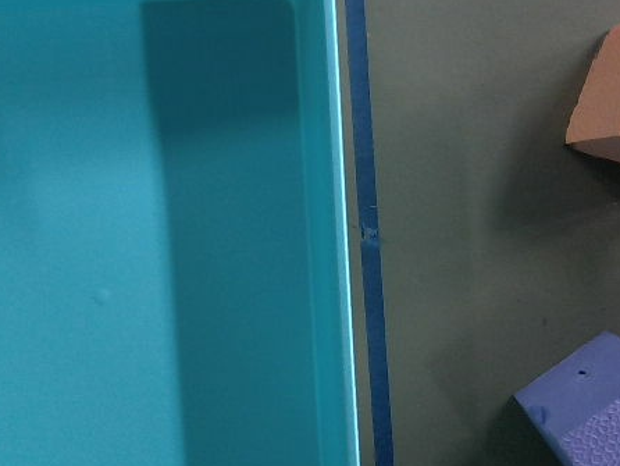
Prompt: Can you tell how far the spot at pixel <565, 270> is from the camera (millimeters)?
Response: 342

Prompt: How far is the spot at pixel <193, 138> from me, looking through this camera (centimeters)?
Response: 33

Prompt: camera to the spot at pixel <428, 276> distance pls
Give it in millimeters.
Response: 340

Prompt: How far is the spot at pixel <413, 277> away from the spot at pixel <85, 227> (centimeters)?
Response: 17

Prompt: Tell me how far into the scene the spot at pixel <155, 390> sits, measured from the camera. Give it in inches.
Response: 13

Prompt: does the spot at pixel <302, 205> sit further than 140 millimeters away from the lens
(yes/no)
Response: Yes

